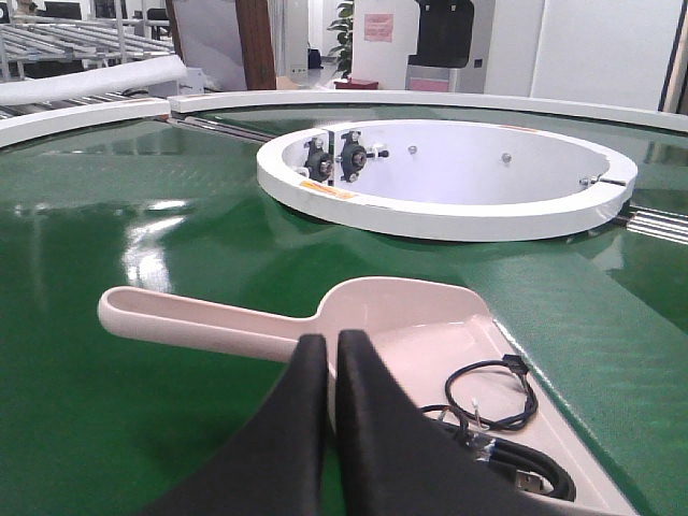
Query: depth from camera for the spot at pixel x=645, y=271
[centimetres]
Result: 56.2 centimetres.
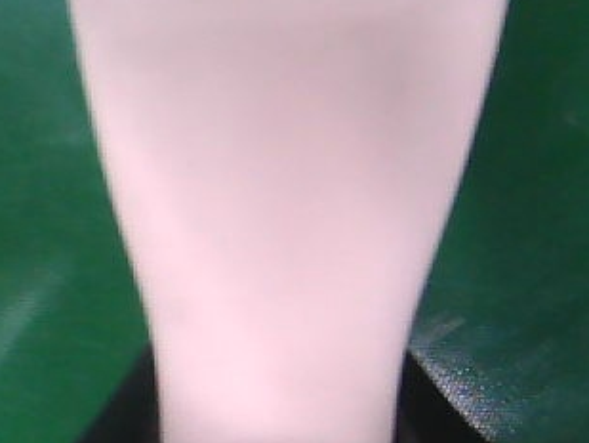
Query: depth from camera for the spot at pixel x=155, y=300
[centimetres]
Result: 8.8 centimetres.
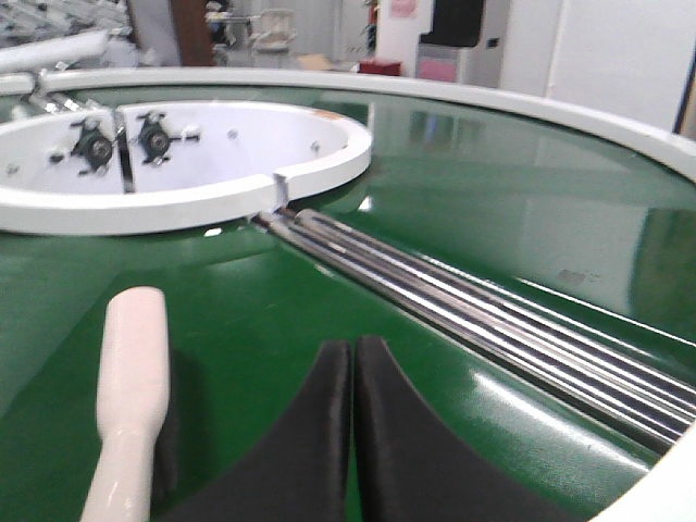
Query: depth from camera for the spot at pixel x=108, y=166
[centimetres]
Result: 102.8 centimetres.
